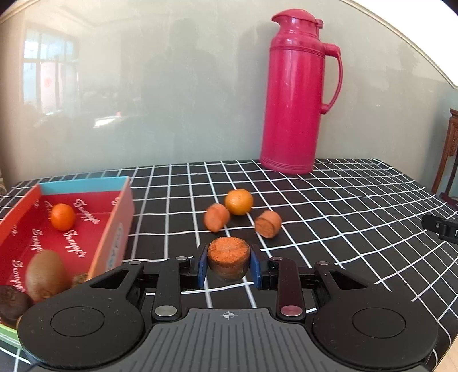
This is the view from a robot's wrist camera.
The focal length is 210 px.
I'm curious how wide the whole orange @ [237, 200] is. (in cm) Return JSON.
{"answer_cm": 3.9}
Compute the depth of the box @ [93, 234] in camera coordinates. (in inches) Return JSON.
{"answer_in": 9.6}
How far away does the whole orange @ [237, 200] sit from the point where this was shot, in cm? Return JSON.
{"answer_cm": 29.1}
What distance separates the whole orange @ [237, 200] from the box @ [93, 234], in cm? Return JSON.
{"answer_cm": 20.6}
